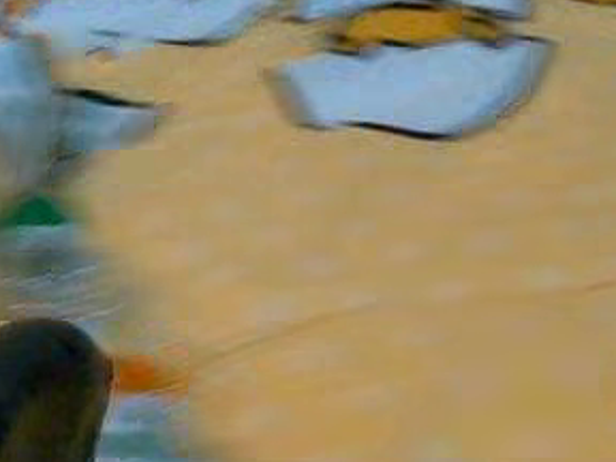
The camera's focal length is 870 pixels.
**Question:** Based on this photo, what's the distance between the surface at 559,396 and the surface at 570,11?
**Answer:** ~33.1 centimetres

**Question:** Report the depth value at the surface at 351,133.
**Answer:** ~40.6 centimetres

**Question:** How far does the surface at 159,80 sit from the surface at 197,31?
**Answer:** ~8.2 centimetres

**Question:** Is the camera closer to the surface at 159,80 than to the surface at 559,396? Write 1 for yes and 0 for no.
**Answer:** 0

